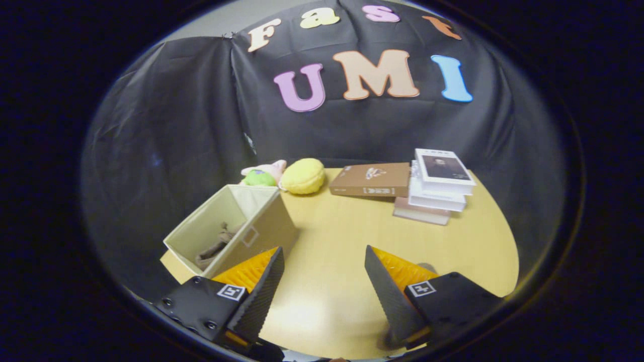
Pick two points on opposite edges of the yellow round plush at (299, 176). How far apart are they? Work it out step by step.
Actual size ≈ 16.2 cm
Opposite edges: (282, 176), (325, 176)
Apparent size = 325 - 282 = 43 px
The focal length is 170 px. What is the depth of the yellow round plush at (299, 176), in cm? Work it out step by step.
Depth = focal length × actual size / apparent size = 170 × 16.2 / 43 = 64.0 cm
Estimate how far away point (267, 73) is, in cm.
71.3
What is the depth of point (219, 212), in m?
0.412
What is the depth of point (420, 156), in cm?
53.2
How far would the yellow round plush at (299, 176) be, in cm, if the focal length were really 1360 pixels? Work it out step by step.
Depth = focal length × actual size / apparent size = 1360 × 16.2 / 43 = 512.4 cm
